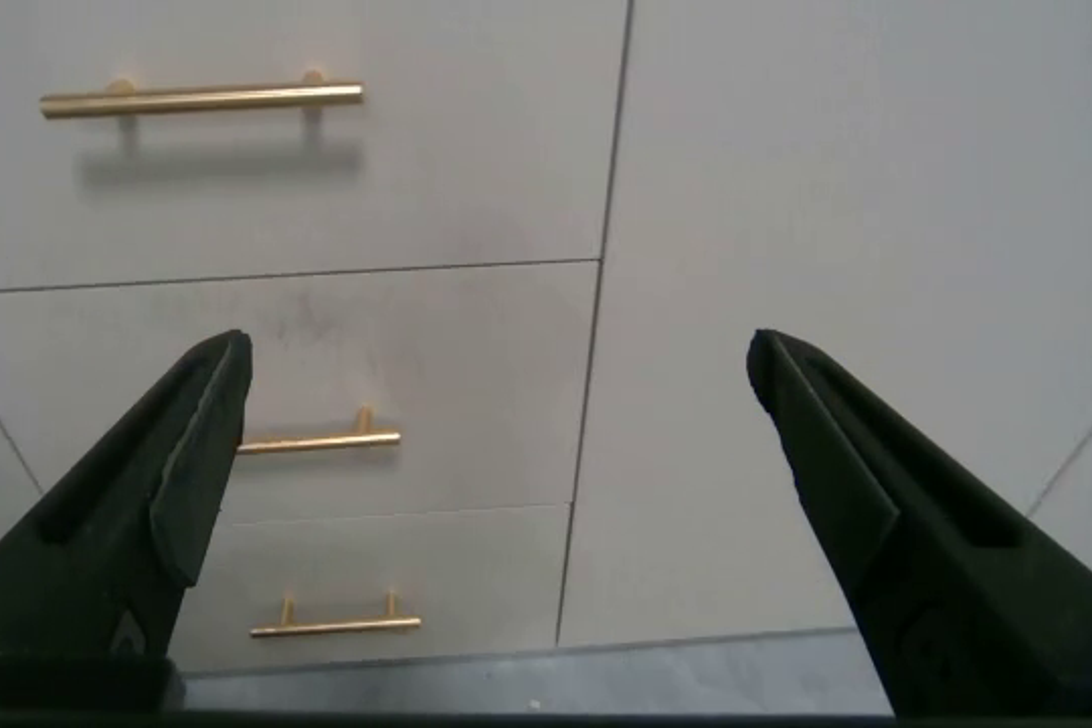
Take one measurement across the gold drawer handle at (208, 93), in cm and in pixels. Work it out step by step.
Physical size ≈ 15.2 cm
Edge pixels: (40, 101), (362, 86)
Size in the image = √((362 - 40)² + (101 - 86)²) = 322 px
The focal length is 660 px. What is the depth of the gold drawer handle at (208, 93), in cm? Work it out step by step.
Distance = focal length × physical size / size in the image = 660 × 15.2 / 322 = 31.2 cm
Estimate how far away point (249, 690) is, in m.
0.736
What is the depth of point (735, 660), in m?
0.732
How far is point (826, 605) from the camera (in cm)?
74.1
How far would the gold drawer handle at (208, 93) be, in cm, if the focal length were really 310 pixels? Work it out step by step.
Distance = focal length × physical size / size in the image = 310 × 15.2 / 322 = 14.6 cm
